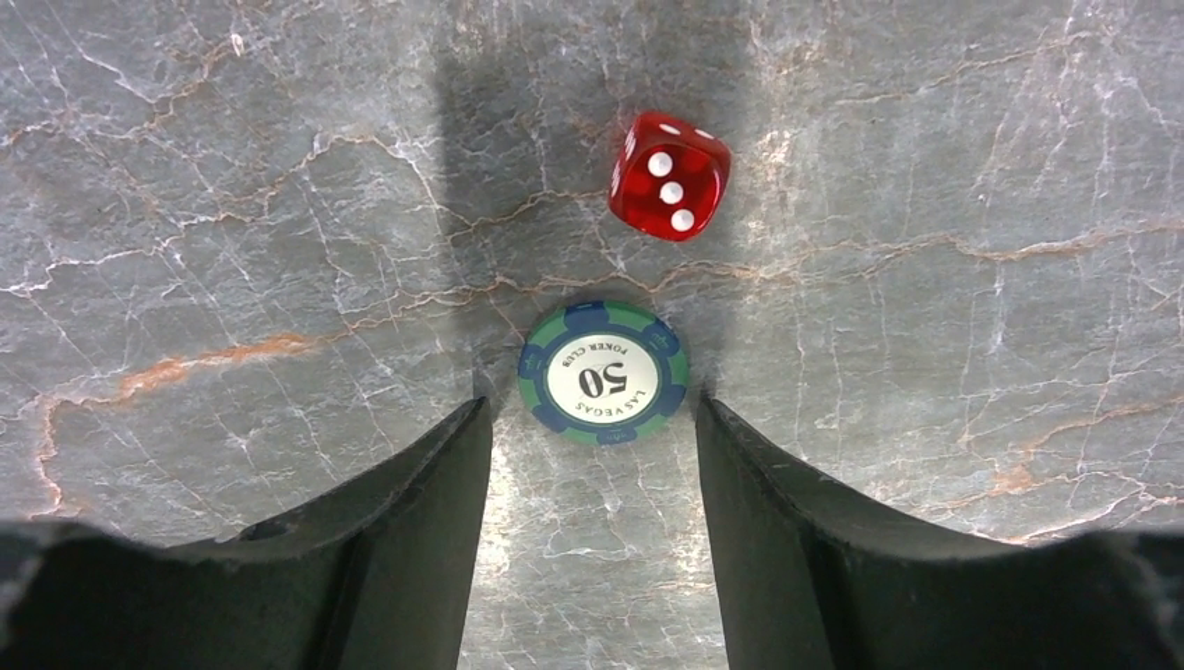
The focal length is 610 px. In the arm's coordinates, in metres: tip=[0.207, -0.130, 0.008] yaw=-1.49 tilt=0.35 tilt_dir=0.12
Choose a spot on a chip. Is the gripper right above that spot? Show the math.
Chip: at (602, 363)
Where the gripper would land: (593, 412)
Error right in the image ≈ 0.002 m
Error up in the image ≈ 0.016 m
Image right, in the arm's axes = (cos(yaw), sin(yaw)) = (cos(-1.49), sin(-1.49)) = (0.081, -0.997)
Image up, in the arm's axes = (-sin(yaw), cos(yaw)) = (0.997, 0.081)
Move = error right * image right + error up * image up = 0.002 * (0.081, -0.997) + 0.016 * (0.997, 0.081) = (0.016, -0.001) m
Target = tip + move = (0.207, -0.130) + (0.016, -0.001) = (0.223, -0.131) m
Length of the move = sqrt(0.016^2 + (-0.001)^2) = 0.016 m
Lined up (within 0.02 m)? 0.016 < 0.02, so yes
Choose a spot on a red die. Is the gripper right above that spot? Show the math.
Red die: at (672, 168)
Where the gripper would land: (593, 412)
Error right in the image ≈ 0.014 m
Error up in the image ≈ 0.065 m
Image right, in the arm's axes = (cos(yaw), sin(yaw)) = (cos(-1.49), sin(-1.49)) = (0.081, -0.997)
Image up, in the arm's axes = (-sin(yaw), cos(yaw)) = (0.997, 0.081)
Move = error right * image right + error up * image up = 0.014 * (0.081, -0.997) + 0.065 * (0.997, 0.081) = (0.066, -0.009) m
Target = tip + move = (0.207, -0.130) + (0.066, -0.009) = (0.273, -0.139) m
Length of the move = sqrt(0.066^2 + (-0.009)^2) = 0.067 m
Lined up (within 0.02 m)? 0.067 >= 0.02, so no
